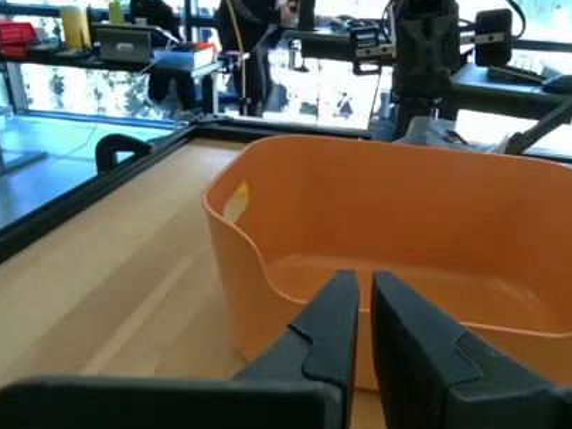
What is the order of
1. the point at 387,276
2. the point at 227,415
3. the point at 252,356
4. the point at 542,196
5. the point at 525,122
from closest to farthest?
the point at 227,415
the point at 387,276
the point at 252,356
the point at 542,196
the point at 525,122

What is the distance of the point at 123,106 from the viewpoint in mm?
3678

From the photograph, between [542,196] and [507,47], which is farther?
[507,47]

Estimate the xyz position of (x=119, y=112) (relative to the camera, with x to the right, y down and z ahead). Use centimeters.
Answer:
(-131.0, -80.9, 370.2)

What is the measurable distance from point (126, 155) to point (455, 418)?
0.678 metres

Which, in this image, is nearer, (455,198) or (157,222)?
(455,198)

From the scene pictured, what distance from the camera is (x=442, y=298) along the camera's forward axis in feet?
1.288

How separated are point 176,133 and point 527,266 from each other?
569mm

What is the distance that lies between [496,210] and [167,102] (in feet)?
7.291

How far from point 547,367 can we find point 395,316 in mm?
237

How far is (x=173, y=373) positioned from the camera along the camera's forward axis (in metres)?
0.325

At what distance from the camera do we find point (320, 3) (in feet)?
4.053

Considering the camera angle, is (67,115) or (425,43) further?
(67,115)

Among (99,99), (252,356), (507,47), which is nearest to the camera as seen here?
(252,356)

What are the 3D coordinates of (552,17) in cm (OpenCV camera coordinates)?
(191.2, -141.2, 311.5)

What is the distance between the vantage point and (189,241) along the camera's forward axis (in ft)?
1.592

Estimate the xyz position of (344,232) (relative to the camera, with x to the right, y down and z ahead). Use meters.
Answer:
(0.056, 0.017, 0.427)

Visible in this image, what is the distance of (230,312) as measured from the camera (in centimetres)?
31.7

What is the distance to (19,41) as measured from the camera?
218.6 centimetres

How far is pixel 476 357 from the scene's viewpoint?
63 mm

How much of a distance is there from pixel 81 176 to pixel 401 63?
2.841 metres

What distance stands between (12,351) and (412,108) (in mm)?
583

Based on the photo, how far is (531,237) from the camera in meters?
0.387
